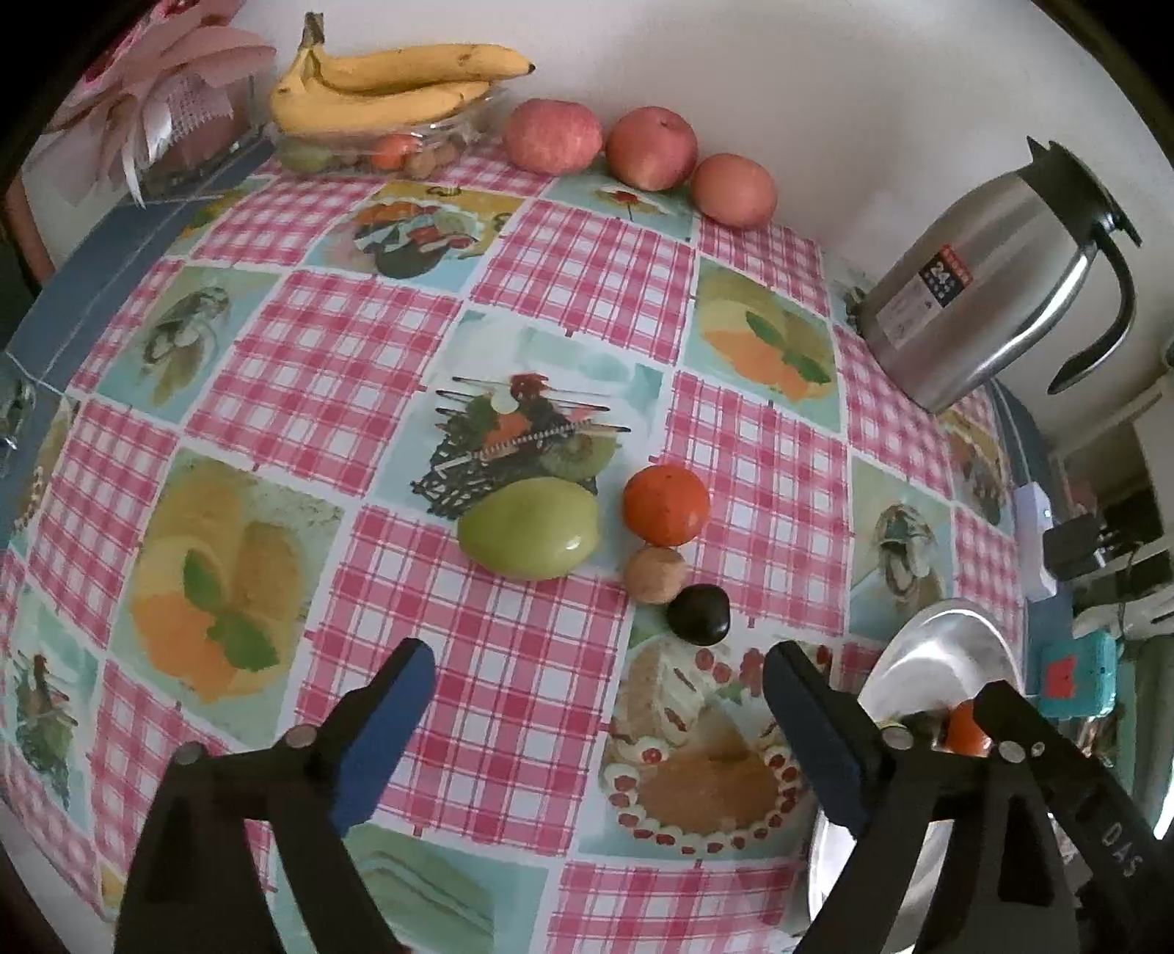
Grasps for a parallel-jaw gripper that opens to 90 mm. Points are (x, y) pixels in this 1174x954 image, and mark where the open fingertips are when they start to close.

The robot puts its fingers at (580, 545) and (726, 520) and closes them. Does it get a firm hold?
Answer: No

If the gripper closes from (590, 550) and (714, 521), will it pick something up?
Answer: No

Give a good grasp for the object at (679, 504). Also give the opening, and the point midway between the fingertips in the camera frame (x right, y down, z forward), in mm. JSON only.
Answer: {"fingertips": [[632, 470], [707, 660]], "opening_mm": 90, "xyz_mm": [32, 20, 193]}

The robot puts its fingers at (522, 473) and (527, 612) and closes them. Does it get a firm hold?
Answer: Yes

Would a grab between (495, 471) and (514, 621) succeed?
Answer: Yes

